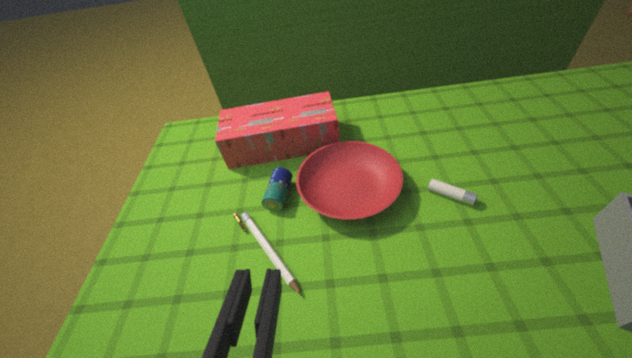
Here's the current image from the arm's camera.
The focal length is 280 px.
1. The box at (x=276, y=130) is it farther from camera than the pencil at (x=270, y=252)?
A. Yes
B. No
A
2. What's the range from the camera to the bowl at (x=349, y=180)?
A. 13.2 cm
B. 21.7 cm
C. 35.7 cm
C
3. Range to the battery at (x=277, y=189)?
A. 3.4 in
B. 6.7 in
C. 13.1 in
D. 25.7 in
C
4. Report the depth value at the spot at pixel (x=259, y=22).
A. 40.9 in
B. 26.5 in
B
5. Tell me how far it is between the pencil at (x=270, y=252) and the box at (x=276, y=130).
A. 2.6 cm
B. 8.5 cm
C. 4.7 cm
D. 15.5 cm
D
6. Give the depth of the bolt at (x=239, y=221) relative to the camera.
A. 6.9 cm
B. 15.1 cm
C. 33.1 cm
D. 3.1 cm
C
